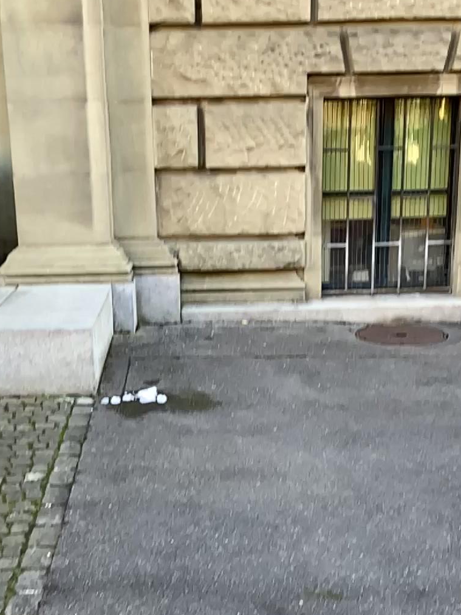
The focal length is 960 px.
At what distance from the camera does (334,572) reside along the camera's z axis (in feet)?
11.2

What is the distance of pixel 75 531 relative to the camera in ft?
12.3

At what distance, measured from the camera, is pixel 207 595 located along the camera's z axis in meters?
3.27

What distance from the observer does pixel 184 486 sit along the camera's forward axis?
4179 millimetres

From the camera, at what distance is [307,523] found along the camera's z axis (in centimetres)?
382

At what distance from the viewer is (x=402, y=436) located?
4702mm
